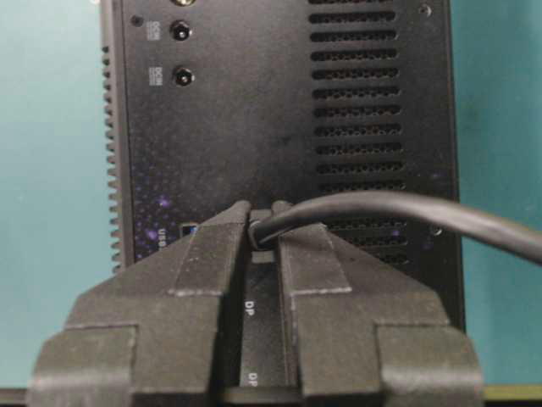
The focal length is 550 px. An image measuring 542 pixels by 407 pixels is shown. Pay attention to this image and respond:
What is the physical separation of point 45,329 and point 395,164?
217 mm

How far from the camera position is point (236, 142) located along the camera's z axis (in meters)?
0.188

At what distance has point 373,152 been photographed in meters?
0.190

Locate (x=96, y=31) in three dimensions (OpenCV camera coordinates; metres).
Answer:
(-0.092, -0.097, 0.296)

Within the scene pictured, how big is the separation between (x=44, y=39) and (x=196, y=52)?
0.507 ft

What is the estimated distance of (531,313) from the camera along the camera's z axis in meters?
0.326

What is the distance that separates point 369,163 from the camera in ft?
0.624

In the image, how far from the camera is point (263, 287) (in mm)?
193

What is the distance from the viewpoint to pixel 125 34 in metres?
0.186

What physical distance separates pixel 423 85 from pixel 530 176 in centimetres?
17.3

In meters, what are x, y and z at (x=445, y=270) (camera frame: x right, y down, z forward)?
(0.062, 0.021, 0.193)

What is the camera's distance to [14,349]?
11.89 inches

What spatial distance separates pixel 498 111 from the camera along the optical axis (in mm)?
327

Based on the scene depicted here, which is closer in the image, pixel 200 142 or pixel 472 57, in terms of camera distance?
pixel 200 142

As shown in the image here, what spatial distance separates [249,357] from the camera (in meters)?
0.193

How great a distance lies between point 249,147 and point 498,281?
0.680ft

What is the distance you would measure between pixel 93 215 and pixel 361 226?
0.169 meters

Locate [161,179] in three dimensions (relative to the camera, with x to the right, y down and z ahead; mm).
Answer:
(-36, -11, 187)

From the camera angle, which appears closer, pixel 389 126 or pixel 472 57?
pixel 389 126

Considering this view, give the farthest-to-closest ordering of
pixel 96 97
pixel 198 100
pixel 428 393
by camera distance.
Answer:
pixel 96 97, pixel 198 100, pixel 428 393

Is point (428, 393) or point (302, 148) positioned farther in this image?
point (302, 148)

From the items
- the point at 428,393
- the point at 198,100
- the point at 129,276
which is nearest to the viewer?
the point at 428,393
